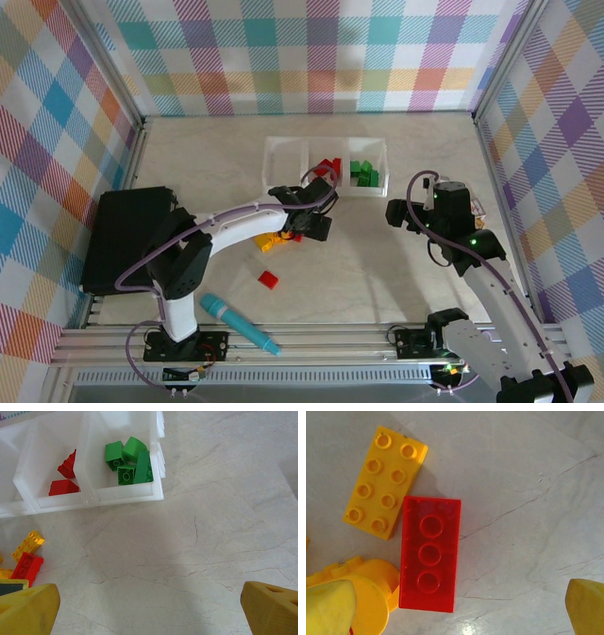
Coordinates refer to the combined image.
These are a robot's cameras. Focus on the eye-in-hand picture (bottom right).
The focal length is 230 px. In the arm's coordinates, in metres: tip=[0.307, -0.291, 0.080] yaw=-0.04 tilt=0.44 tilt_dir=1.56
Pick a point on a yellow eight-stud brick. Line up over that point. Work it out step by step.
Yellow eight-stud brick: pixel (385, 482)
Where the gripper would land: (460, 567)
Offset right in the image: about -0.045 m
Offset up in the image: about 0.048 m
Image right, in the arm's axes = (cos(yaw), sin(yaw)) = (cos(-0.04), sin(-0.04)) = (0.999, -0.040)
Image up, in the arm's axes = (-sin(yaw), cos(yaw)) = (0.040, 0.999)
Move = offset right * image right + offset up * image up = -0.045 * (0.999, -0.040) + 0.048 * (0.040, 0.999) = (-0.043, 0.050) m
Target = tip + move = (0.307, -0.291) + (-0.043, 0.050) = (0.264, -0.241) m
Distance to move = sqrt((-0.043)^2 + 0.050^2) = 0.066 m
Already lined up (within 0.02 m)? 0.066 >= 0.02, so no
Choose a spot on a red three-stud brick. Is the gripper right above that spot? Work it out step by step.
Red three-stud brick: pixel (428, 554)
Where the gripper would land: (460, 567)
Offset right in the image: about -0.018 m
Offset up in the image: about 0.007 m
Image right, in the arm's axes = (cos(yaw), sin(yaw)) = (cos(-0.04), sin(-0.04)) = (0.999, -0.040)
Image up, in the arm's axes = (-sin(yaw), cos(yaw)) = (0.040, 0.999)
Move = offset right * image right + offset up * image up = -0.018 * (0.999, -0.040) + 0.007 * (0.040, 0.999) = (-0.018, 0.008) m
Target = tip + move = (0.307, -0.291) + (-0.018, 0.008) = (0.289, -0.283) m
Distance to move = sqrt((-0.018)^2 + 0.008^2) = 0.01970 m
Lined up (within 0.02 m)? 0.01970 < 0.02, so yes
